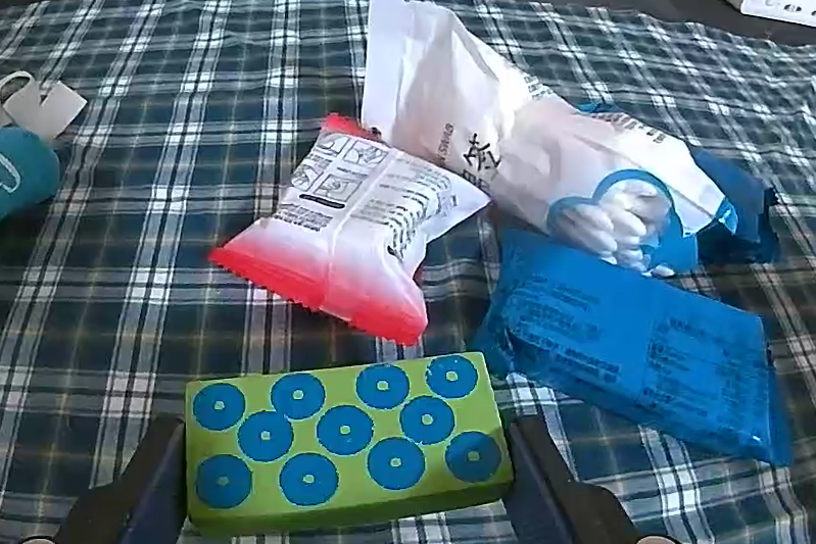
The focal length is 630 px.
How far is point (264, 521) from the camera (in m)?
0.106
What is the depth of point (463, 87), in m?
0.193
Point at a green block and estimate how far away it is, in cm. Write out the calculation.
Location: (333, 447)
Edge pixels: (337, 367), (353, 524)
Span in the image = √((353 − 337)² + (524 − 367)²) = 158 px
Real span ≈ 3.0 cm
Distance from the camera = focal length × real span ÷ span in the image = 630 × 3.0 ÷ 158 = 12.0 cm
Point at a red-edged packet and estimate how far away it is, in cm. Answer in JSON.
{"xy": [344, 240], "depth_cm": 17.5}
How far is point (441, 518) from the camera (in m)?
0.145
